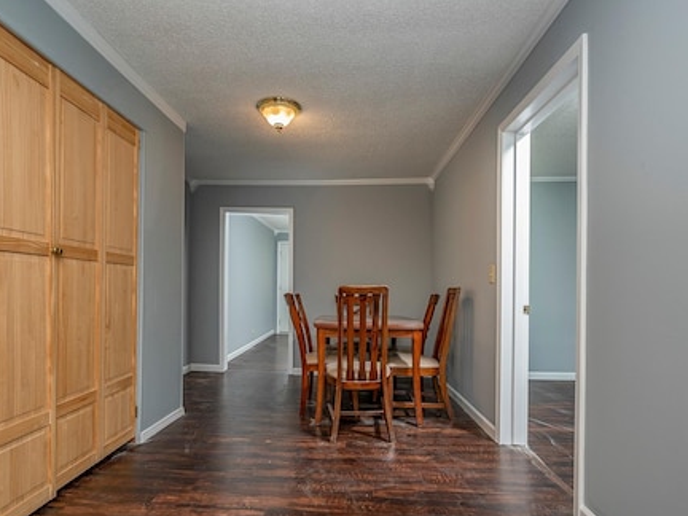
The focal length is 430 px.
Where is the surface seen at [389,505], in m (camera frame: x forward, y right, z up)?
(1.90, 0.20, -1.13)

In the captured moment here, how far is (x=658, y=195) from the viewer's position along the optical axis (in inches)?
55.2

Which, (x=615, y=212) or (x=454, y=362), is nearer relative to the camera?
(x=615, y=212)

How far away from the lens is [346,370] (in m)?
2.89

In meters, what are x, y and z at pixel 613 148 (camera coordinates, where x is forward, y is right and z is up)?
(1.65, 0.98, 0.39)

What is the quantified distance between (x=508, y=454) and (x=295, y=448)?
4.25ft

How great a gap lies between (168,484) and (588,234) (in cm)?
224

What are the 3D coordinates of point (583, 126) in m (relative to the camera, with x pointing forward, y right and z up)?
(1.84, 0.97, 0.53)

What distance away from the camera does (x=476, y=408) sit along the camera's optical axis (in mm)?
3248

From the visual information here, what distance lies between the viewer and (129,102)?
2602mm

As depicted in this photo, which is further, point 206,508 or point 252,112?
point 252,112

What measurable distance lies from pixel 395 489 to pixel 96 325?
70.6 inches

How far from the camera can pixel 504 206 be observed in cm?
277

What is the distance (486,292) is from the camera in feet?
10.1

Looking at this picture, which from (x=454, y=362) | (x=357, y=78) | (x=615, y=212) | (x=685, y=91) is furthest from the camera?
(x=454, y=362)

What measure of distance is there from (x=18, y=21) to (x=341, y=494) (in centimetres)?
248

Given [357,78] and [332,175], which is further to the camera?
[332,175]

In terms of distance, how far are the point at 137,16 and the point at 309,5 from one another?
84 centimetres

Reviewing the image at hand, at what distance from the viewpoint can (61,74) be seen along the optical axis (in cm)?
202

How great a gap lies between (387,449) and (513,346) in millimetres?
1025

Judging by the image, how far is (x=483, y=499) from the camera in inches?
78.5

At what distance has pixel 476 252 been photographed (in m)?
3.34

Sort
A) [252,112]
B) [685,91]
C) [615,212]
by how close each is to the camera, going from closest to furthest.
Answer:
[685,91] → [615,212] → [252,112]
